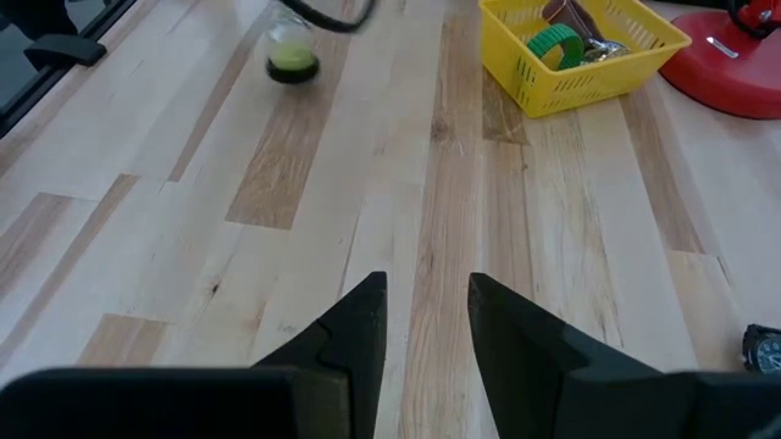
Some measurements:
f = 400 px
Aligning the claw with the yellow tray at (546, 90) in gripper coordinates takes 11 cm to the right and 4 cm up.
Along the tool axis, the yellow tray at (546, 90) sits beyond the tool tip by 23 cm.
